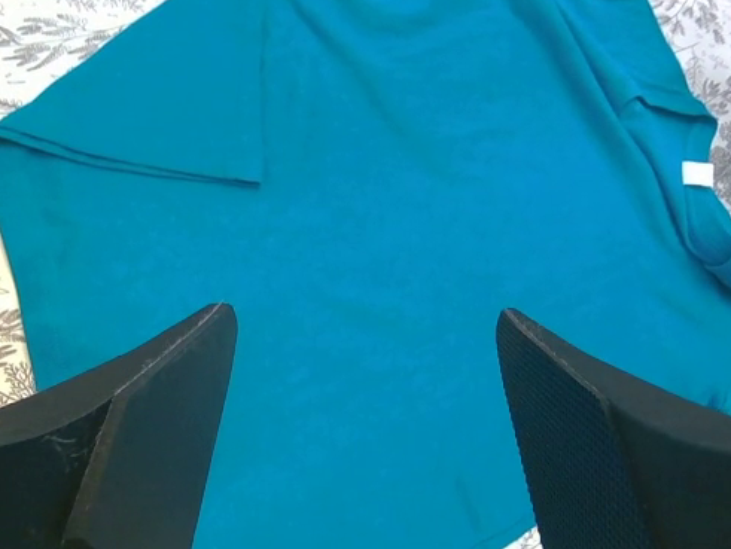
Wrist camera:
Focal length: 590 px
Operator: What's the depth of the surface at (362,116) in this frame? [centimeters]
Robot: 39.0
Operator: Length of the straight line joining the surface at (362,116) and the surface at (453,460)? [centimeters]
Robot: 22.5
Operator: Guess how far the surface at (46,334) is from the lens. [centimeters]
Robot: 29.3
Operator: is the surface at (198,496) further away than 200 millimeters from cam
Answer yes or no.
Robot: No
